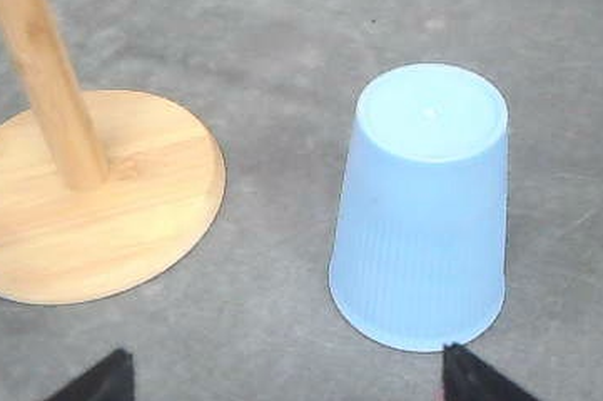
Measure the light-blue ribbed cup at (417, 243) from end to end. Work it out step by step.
Physical size: about 12.4 cm
Edge pixels: (414, 350), (423, 64)
Size in the image = sqrt((423 - 414)^2 + (350 - 64)^2) = 286 px
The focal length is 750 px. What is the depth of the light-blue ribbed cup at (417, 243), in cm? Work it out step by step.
Distance from the camera = focal length * physical size / size in the image = 750 * 12.4 / 286 = 32.5 cm
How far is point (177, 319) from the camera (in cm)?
35.8
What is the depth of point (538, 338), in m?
0.340
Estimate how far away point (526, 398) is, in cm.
10.6
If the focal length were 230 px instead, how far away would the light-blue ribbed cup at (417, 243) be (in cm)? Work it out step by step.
Distance from the camera = focal length * physical size / size in the image = 230 * 12.4 / 286 = 10.0 cm
